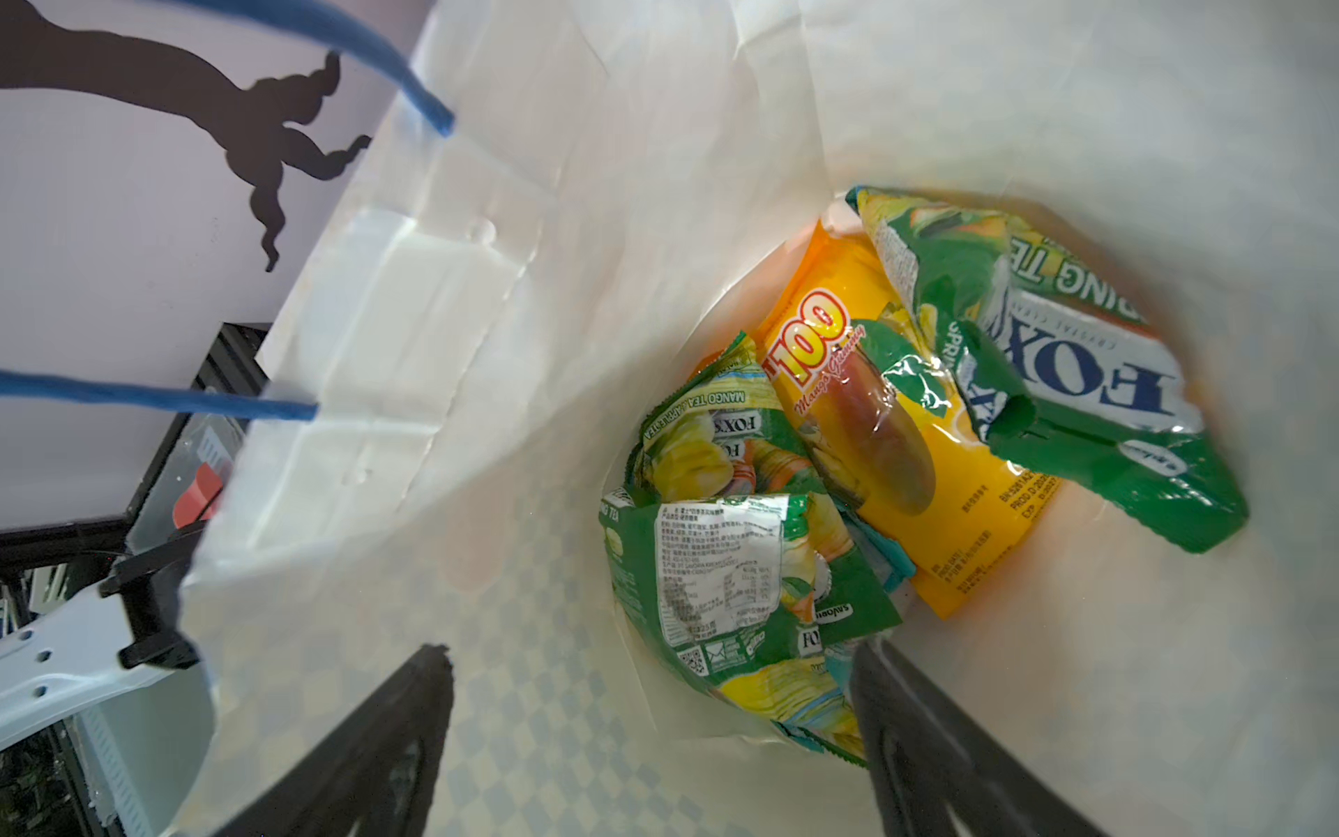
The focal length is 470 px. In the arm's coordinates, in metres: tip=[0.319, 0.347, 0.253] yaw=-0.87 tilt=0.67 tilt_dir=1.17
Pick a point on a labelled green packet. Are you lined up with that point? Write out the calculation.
Labelled green packet: pixel (724, 572)
Spot straight below the gripper: (746, 560)
Gap right in the image: about -0.010 m
Gap up in the image: about -0.005 m
Image right, in the arm's axes = (cos(yaw), sin(yaw)) = (cos(-0.87), sin(-0.87)) = (0.645, -0.764)
Image up, in the arm's axes = (-sin(yaw), cos(yaw)) = (0.764, 0.645)
Move = gap right * image right + gap up * image up = -0.010 * (0.645, -0.764) + (-0.005) * (0.764, 0.645) = (-0.010, 0.004) m
Goal = tip + move = (0.319, 0.347) + (-0.010, 0.004) = (0.309, 0.351) m
Length of the move = sqrt((-0.010)^2 + 0.004^2) = 0.011 m
Lined up (within 0.02 m)? 0.011 < 0.02, so yes
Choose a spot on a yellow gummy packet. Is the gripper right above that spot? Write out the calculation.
Yellow gummy packet: pixel (870, 435)
Spot straight below the gripper: (746, 560)
Gap right in the image: about 0.058 m
Gap up in the image: about 0.055 m
Image right, in the arm's axes = (cos(yaw), sin(yaw)) = (cos(-0.87), sin(-0.87)) = (0.645, -0.764)
Image up, in the arm's axes = (-sin(yaw), cos(yaw)) = (0.764, 0.645)
Move = gap right * image right + gap up * image up = 0.058 * (0.645, -0.764) + 0.055 * (0.764, 0.645) = (0.079, -0.009) m
Goal = tip + move = (0.319, 0.347) + (0.079, -0.009) = (0.398, 0.338) m
Length of the move = sqrt(0.079^2 + (-0.009)^2) = 0.080 m
Lined up (within 0.02 m)? 0.080 >= 0.02, so no
